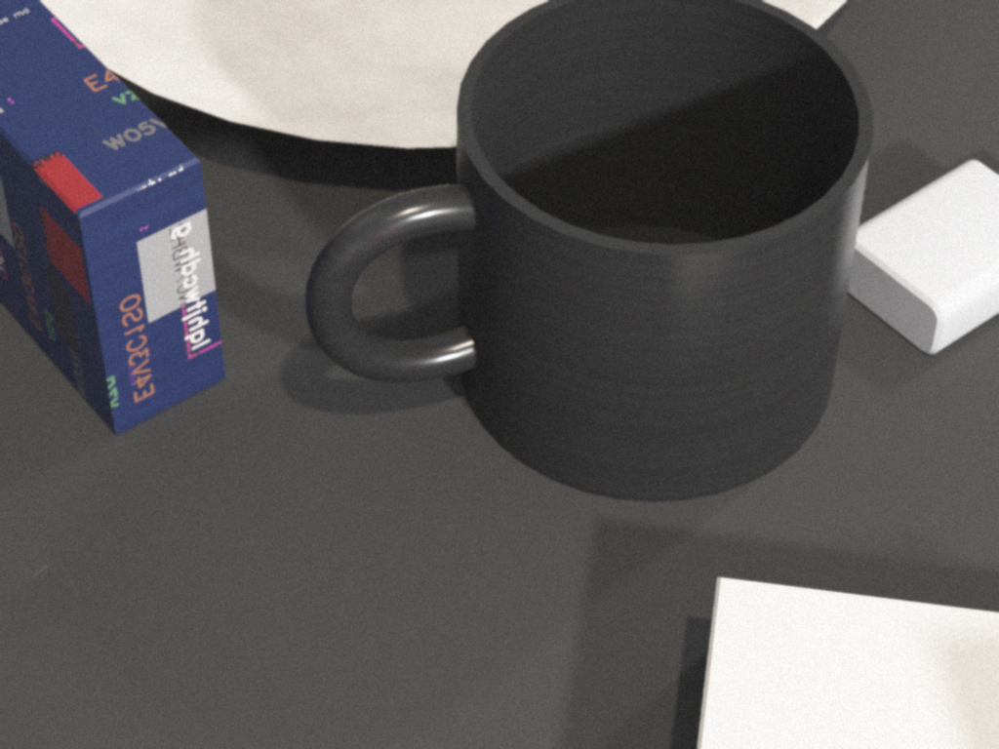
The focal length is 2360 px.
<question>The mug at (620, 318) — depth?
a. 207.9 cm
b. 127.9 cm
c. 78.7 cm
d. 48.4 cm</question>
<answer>d. 48.4 cm</answer>
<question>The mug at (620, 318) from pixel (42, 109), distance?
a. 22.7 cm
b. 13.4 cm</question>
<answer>b. 13.4 cm</answer>
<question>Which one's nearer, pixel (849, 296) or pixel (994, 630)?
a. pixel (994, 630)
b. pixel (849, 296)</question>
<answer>a. pixel (994, 630)</answer>
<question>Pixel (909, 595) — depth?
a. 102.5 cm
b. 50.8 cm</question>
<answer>b. 50.8 cm</answer>
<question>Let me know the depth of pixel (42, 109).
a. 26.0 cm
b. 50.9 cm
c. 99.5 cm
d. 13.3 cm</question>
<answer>b. 50.9 cm</answer>
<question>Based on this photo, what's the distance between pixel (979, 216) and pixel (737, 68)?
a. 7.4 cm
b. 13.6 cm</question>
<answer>a. 7.4 cm</answer>
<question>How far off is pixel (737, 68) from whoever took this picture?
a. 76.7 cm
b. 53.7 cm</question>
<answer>b. 53.7 cm</answer>
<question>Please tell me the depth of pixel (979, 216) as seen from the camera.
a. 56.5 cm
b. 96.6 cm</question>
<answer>a. 56.5 cm</answer>
